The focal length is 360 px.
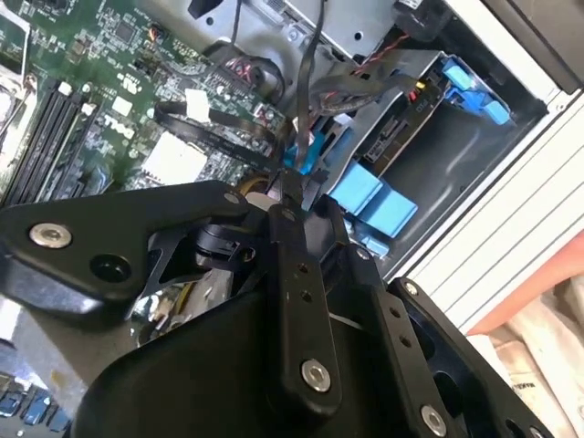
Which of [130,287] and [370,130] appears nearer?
[130,287]

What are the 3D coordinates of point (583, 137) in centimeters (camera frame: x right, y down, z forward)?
(31.9, -8.9, 38.9)

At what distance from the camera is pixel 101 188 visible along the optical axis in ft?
1.064

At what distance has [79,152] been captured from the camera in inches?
12.48

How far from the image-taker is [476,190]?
0.688ft

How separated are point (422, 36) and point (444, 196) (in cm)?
9.8

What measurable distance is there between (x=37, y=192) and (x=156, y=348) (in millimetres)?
325

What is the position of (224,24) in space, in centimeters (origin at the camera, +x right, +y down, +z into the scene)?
(-5.6, -16.1, 29.7)

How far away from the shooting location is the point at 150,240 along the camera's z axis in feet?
0.263

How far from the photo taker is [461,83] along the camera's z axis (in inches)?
7.46

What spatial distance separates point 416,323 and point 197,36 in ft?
0.946

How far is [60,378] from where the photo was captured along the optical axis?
61mm

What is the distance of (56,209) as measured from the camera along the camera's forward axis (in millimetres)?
72

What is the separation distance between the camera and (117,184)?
1.095 ft

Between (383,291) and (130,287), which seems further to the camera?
(383,291)

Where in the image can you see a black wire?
(306, 82)

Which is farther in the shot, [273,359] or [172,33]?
[172,33]
